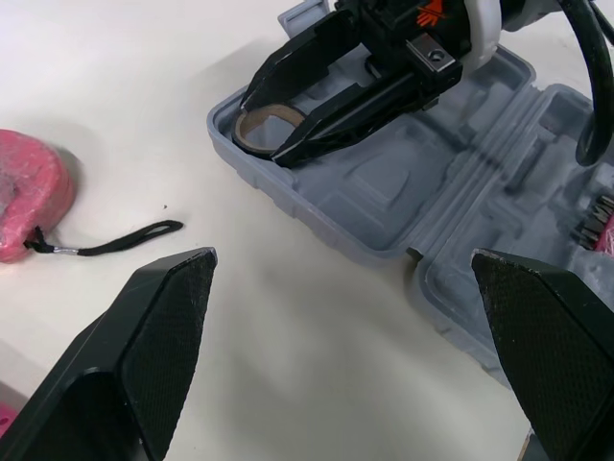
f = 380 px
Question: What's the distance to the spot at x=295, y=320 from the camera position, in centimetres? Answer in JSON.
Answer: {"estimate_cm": 16.6}

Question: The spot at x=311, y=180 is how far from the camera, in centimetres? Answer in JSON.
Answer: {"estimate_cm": 19.0}

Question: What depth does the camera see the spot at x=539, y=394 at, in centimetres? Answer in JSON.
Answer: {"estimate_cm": 7.3}

